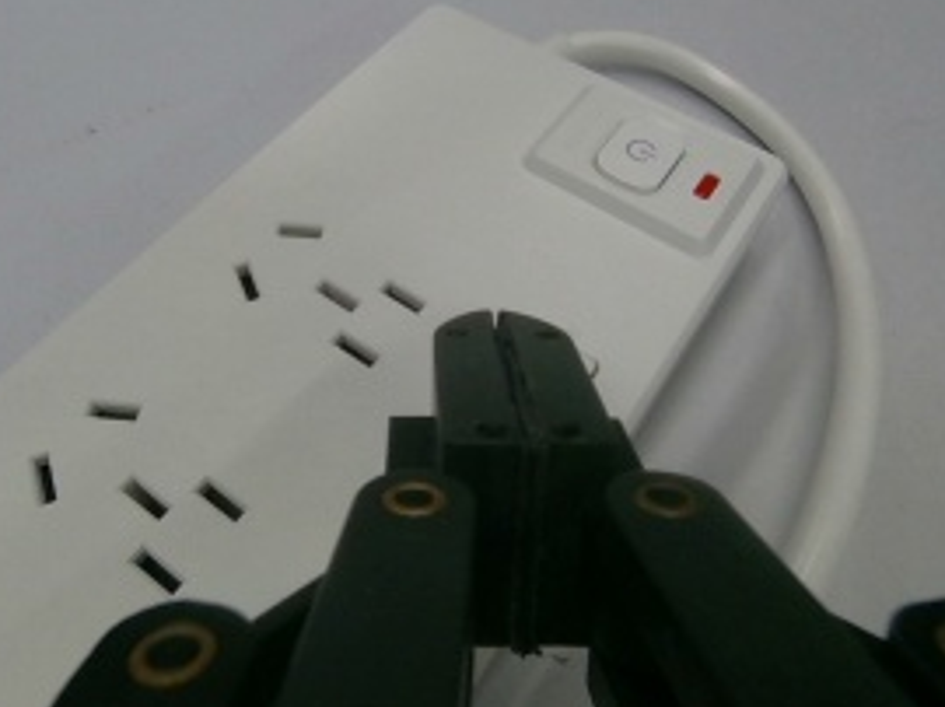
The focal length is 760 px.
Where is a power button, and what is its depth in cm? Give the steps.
Location: (638, 155)
Edge pixels: (610, 137), (672, 168)
Size in pixels = √((672 - 610)² + (168 - 137)²) = 69 px
True size ≈ 1.3 cm
Distance from the camera = focal length × true size / size in pixels = 760 × 1.3 / 69 = 14.3 cm
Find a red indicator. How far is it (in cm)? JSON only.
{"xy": [708, 187], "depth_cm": 13.9}
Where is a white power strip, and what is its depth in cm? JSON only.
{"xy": [250, 390], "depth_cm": 11.9}
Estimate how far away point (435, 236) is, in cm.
13.5
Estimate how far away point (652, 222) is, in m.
0.14
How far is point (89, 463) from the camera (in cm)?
11.3
